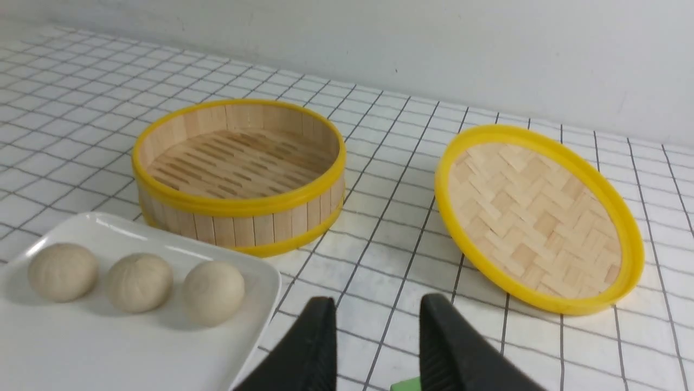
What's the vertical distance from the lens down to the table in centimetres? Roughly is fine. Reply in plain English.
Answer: The camera is at 34 centimetres.
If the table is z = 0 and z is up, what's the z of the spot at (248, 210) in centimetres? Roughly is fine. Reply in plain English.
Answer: It's 6 centimetres up.
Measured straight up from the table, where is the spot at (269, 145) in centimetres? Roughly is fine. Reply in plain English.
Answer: It's 3 centimetres up.
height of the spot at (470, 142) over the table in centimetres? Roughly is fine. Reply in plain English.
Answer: It's 8 centimetres up.
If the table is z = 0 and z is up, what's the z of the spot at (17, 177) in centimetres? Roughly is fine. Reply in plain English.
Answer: Its height is 0 centimetres.
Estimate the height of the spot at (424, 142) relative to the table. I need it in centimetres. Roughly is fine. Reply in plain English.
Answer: It's 0 centimetres up.
